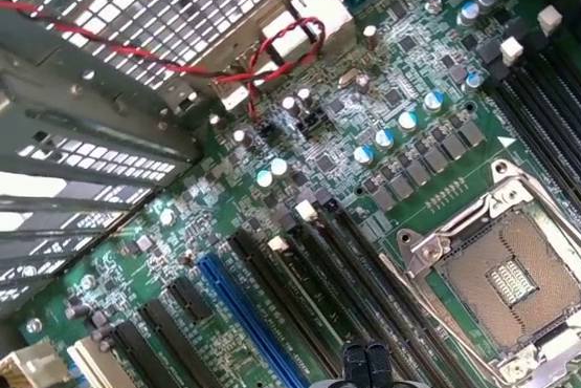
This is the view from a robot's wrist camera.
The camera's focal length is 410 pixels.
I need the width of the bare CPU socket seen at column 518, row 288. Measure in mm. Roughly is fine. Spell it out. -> forty-eight millimetres
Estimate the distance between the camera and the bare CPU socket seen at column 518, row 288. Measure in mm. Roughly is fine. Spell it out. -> one hundred ninety-seven millimetres
